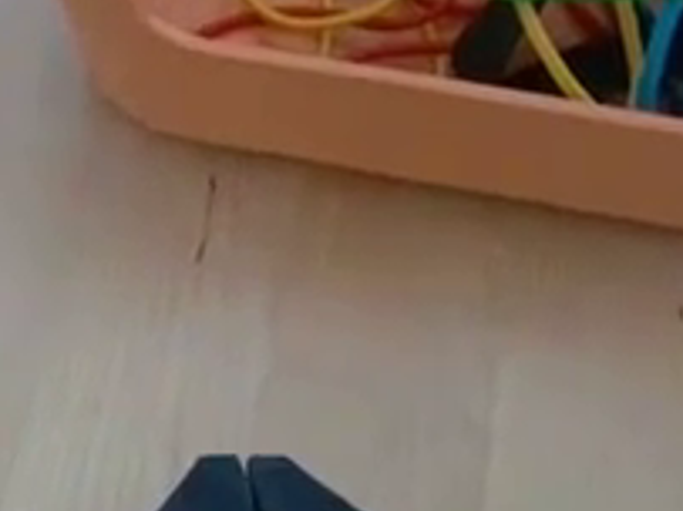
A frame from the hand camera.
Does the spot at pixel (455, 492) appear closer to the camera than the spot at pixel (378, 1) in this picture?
yep
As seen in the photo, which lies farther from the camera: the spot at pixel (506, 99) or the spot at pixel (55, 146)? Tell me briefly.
The spot at pixel (55, 146) is farther.
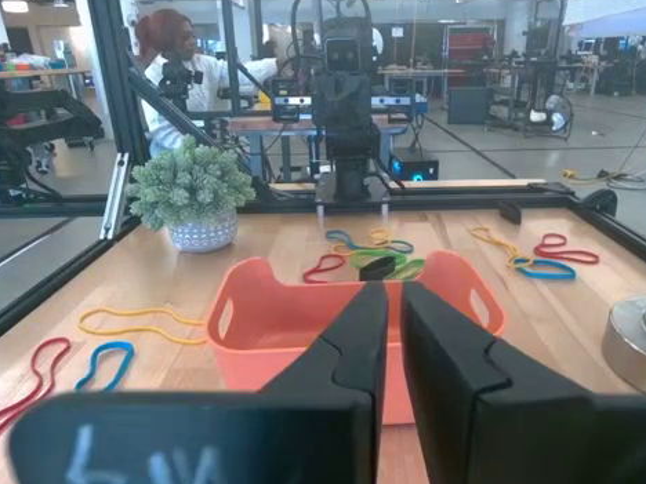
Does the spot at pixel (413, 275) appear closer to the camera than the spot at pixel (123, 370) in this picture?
nope
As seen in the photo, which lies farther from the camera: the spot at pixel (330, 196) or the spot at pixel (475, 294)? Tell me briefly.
The spot at pixel (330, 196) is farther.
